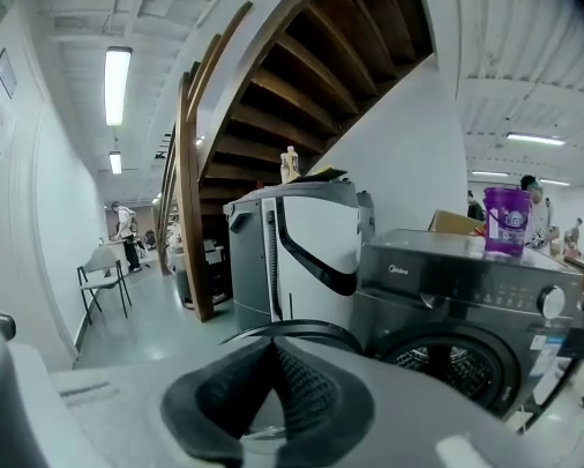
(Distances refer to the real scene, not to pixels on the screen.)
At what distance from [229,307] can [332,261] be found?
142.6 cm

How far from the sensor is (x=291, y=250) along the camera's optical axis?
2.392 ft

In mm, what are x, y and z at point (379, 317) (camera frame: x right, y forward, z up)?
(236, 412, -214)

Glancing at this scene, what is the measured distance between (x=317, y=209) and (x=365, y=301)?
38.2 centimetres

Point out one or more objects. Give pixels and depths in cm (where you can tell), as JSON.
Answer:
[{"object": "steel drum", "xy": [456, 366]}, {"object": "white-and-grey cabinet", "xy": [301, 252], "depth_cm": 71.6}, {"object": "washing machine", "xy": [476, 303]}]

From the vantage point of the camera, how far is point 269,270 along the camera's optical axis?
0.780m

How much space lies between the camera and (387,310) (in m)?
0.401

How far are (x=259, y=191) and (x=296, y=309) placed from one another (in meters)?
0.577

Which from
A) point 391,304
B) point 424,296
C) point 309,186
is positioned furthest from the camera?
point 309,186

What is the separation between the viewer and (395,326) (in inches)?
14.84

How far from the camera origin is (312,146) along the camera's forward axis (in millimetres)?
1733

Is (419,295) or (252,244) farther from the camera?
(252,244)

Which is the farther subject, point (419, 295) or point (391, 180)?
point (391, 180)

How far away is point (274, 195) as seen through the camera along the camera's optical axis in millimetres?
757

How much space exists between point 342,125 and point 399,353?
2011 mm

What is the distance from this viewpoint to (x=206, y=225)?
1818 millimetres

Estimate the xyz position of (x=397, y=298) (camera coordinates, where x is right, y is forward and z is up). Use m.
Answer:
(0.265, 0.386, -0.154)

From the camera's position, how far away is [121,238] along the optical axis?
8.822ft
